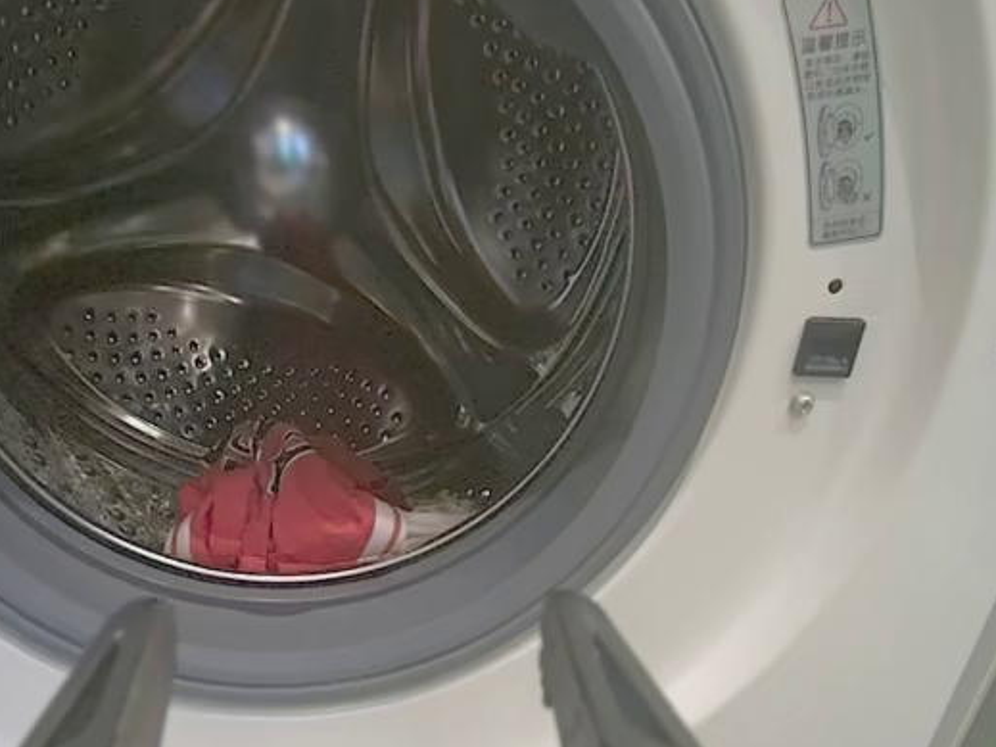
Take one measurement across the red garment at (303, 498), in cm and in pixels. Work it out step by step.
Physical size ≈ 11.4 cm
Edge pixels: (179, 498), (382, 498)
Size in the image = 382 - 179 = 203 px
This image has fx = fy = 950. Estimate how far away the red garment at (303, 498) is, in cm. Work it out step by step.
Depth = focal length × physical size / size in the image = 950 × 11.4 / 203 = 53.3 cm
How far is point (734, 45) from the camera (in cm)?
28.7
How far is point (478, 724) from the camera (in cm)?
43.3
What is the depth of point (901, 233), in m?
0.32
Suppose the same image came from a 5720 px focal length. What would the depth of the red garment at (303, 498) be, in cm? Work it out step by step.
Depth = focal length × physical size / size in the image = 5720 × 11.4 / 203 = 321.2 cm
